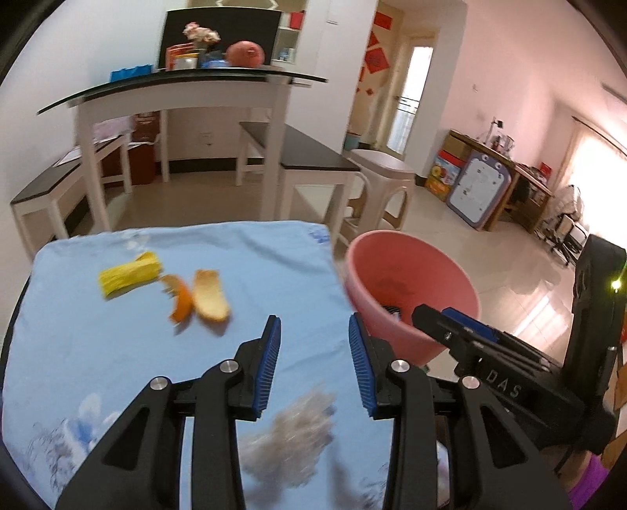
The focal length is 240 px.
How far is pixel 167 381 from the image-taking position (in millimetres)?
64

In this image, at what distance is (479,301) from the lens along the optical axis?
0.298 metres

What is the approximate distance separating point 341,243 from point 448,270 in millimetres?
855

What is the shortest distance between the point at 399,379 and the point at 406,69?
3563mm

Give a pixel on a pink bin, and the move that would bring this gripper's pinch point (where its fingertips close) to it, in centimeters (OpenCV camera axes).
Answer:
(412,290), offset (19.1, 2.9, 31.2)

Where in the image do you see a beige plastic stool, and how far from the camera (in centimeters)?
(384, 180), 93.0 centimeters

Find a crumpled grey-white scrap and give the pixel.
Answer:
(290, 436)

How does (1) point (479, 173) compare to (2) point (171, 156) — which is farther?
(1) point (479, 173)

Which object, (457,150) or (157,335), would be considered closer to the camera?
(157,335)

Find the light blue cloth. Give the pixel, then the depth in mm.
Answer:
(118, 353), 177 mm

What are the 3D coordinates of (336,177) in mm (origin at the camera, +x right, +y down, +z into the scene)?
(81, -296, 849)

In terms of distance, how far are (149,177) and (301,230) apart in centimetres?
162.9

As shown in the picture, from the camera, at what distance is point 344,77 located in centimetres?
146.8

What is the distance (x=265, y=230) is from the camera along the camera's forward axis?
36.3 centimetres

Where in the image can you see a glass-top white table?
(184,90)

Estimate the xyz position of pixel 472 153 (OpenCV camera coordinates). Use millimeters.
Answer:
(1550, -1029, 1836)

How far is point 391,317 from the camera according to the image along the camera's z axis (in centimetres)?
24.5

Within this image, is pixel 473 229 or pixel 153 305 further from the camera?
pixel 473 229

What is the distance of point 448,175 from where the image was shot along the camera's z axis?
6.887 ft

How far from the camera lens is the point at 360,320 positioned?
0.358ft

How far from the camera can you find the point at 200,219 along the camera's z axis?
119.9 cm

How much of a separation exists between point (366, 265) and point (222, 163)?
1.660m
